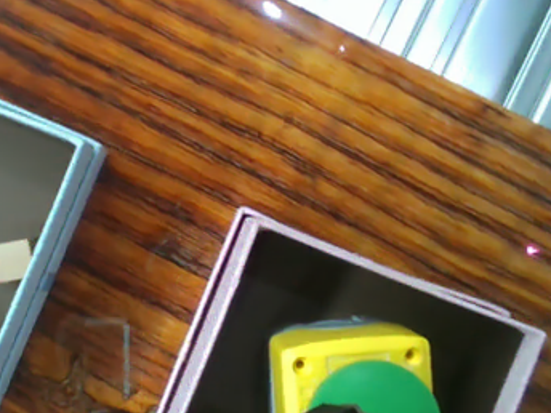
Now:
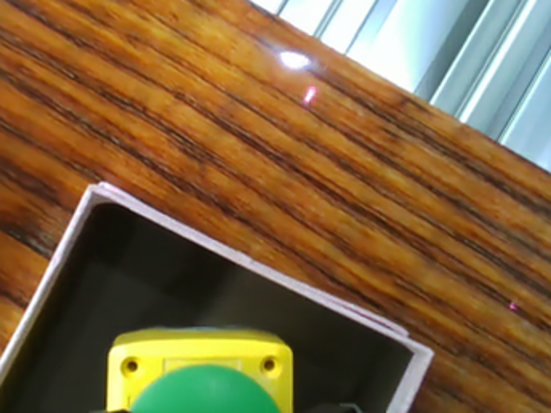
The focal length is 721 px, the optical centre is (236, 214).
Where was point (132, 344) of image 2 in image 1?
[299, 347]
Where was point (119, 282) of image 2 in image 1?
[254, 287]
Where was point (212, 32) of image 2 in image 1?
[312, 61]
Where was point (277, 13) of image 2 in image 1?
[367, 37]
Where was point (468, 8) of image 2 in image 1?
[534, 20]
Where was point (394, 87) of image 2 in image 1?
[476, 96]
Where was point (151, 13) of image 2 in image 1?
[258, 48]
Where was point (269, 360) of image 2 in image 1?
[410, 351]
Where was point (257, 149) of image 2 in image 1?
[359, 161]
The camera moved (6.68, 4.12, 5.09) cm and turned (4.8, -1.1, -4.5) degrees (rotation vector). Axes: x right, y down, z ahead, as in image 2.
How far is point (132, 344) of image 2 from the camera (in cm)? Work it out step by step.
Same point in image 1: (299, 347)
Lens distortion: small
With the camera's turn undone = (299, 347) rotated by (-4.8, 1.1, 4.5) degrees = (301, 416)
Shift in x = 301 - 132 = 169 px
Pixels from centre = 301 - 236 = 65 px
Depth = (focal length × move right - pixels from centre × move ahead) / shift = (721 × 6.68 - 65 × 5.09) / 169 = (4816.28 - 330.85) / 169 = 4485.43 / 169 = 26.5 cm
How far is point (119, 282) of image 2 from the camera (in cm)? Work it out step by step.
Same point in image 1: (254, 287)
Lens distortion: small
With the camera's turn undone = (254, 287) rotated by (-4.8, 1.1, 4.5) degrees = (260, 350)
Shift in x = 260 - 119 = 141 px
Pixels from centre = 260 - 236 = 24 px
Depth = (focal length × move right - pixels from centre × move ahead) / shift = (721 × 6.68 - 24 × 5.09) / 141 = (4816.28 - 122.16) / 141 = 4694.12 / 141 = 33.3 cm
